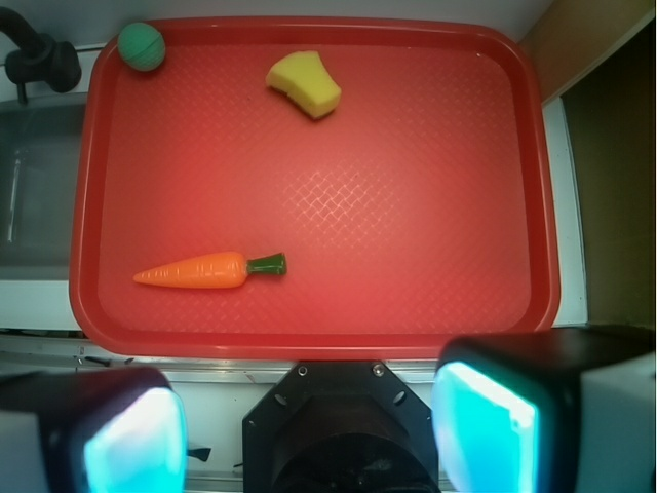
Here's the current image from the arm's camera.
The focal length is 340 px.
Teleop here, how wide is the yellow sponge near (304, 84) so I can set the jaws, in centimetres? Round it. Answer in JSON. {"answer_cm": 4}
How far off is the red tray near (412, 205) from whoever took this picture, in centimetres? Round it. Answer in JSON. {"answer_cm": 28}
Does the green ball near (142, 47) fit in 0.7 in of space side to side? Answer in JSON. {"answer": false}
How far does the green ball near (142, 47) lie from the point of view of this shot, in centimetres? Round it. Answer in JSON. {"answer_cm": 27}
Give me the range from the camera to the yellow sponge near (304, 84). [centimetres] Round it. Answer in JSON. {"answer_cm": 27}
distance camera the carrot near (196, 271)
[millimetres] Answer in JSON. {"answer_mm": 258}
